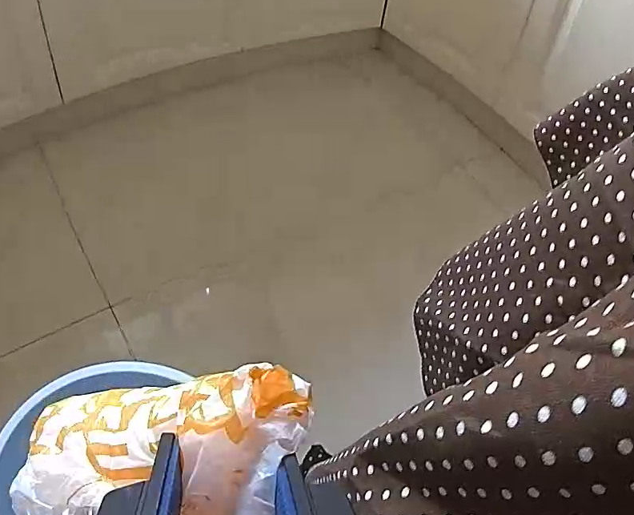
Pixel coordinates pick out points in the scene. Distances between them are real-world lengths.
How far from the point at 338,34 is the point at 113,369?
1.102 m

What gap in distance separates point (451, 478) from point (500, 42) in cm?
108.6

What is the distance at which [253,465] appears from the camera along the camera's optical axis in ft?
0.348

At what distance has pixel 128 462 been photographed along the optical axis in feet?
0.404

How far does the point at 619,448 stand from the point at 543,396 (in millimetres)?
27

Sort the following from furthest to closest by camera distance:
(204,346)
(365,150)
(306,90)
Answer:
(306,90)
(365,150)
(204,346)

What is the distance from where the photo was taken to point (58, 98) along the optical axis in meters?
0.881

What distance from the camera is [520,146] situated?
108.1 cm

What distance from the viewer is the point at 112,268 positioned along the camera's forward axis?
0.763 m

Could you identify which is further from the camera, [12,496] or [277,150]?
[277,150]

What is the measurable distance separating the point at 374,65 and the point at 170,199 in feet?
2.389

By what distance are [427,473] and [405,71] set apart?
4.227 ft

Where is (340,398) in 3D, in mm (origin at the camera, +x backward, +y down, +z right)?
(-692, 200, 37)

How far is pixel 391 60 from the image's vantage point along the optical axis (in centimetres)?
131.3

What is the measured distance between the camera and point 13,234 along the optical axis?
30.46 inches

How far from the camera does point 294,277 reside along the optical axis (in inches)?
31.79

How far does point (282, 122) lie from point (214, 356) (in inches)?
22.52

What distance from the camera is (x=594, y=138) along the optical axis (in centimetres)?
33.0

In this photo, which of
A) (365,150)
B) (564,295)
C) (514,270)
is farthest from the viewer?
(365,150)

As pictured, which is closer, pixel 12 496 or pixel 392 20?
pixel 12 496

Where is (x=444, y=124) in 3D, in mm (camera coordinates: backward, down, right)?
(-1158, -327, 319)

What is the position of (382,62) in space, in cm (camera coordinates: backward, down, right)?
(-130.2, -54.4, 19.8)

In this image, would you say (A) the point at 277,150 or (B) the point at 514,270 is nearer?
(B) the point at 514,270
